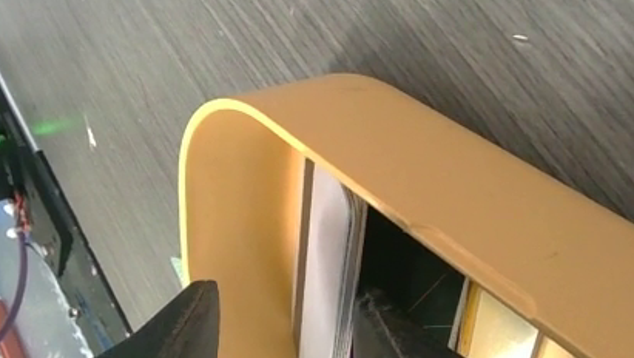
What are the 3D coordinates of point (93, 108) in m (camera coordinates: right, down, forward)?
(-0.121, -0.038, 0.359)

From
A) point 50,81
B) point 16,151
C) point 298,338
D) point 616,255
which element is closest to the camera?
point 616,255

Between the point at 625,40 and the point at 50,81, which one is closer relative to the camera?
the point at 625,40

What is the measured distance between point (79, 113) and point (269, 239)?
0.751 ft

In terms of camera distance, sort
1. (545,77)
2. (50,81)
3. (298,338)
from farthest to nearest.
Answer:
(50,81)
(298,338)
(545,77)

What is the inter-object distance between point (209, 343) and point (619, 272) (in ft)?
0.238

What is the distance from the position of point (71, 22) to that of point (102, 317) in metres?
0.225

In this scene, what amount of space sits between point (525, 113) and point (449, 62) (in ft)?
0.073

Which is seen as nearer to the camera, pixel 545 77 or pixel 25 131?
pixel 545 77

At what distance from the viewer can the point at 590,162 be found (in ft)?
0.433

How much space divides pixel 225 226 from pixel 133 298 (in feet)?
0.796

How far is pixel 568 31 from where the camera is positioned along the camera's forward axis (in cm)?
12.8

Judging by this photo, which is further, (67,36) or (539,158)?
(67,36)

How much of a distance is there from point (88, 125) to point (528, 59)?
290 millimetres

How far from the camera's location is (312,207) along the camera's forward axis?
0.169m

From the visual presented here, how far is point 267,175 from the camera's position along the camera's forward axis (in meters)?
0.186

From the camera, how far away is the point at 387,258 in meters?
0.160

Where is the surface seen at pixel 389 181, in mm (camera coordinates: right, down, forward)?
(13, 1, 125)

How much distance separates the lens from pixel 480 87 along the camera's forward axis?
14.8cm

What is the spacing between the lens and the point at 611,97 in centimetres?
12.5

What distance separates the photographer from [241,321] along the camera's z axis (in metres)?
0.191

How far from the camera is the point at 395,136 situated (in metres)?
0.140

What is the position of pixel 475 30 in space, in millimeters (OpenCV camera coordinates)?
(34, -32, 145)
